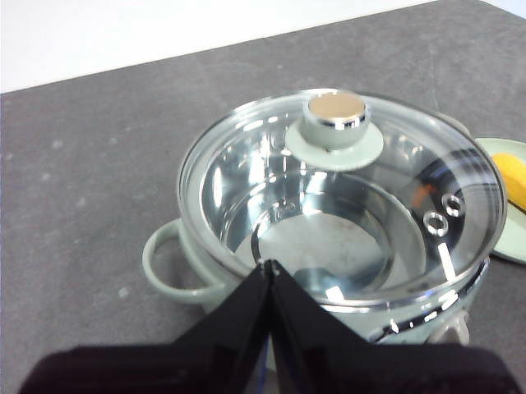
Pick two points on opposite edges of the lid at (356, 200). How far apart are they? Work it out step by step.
Real size ≈ 23.7 cm
Edges: (192, 148), (493, 244)
Size in the image = √((493 − 192)² + (244 − 148)²) = 316 px
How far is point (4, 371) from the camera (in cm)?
32.5
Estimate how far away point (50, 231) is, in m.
0.437
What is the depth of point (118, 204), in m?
0.465
